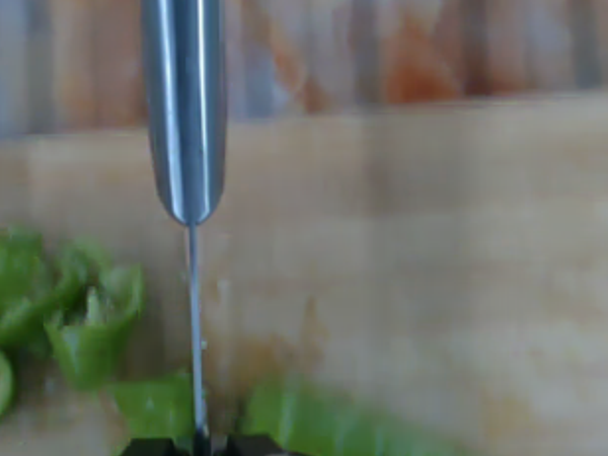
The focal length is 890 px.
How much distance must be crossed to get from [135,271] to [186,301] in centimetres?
2.1

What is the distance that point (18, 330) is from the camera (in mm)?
277

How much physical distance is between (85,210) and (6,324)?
49 millimetres

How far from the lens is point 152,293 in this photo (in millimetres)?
300

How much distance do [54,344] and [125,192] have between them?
0.058 metres

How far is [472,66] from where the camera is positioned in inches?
13.26

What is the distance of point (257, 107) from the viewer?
0.327 m

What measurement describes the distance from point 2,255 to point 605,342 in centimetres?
20.2

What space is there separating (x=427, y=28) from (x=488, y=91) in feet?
0.106

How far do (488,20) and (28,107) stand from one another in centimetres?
17.3

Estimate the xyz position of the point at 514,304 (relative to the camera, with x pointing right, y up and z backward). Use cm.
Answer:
(7.1, -2.6, -31.3)

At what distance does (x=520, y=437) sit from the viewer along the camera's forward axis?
308 millimetres

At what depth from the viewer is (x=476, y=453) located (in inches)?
12.05

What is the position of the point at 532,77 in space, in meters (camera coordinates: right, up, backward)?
(0.083, 0.055, -0.339)

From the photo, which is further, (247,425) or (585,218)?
(585,218)

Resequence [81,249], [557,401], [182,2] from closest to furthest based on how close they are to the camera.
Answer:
1. [182,2]
2. [81,249]
3. [557,401]

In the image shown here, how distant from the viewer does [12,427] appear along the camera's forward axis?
0.952ft

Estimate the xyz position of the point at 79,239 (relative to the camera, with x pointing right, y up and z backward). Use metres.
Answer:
(-0.076, -0.004, -0.296)

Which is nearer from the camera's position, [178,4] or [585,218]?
[178,4]

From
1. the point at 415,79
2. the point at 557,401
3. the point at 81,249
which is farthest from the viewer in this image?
the point at 415,79

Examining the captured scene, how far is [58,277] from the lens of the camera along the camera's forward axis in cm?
27.9

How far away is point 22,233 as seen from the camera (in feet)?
0.950

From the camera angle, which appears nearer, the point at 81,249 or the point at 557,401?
the point at 81,249
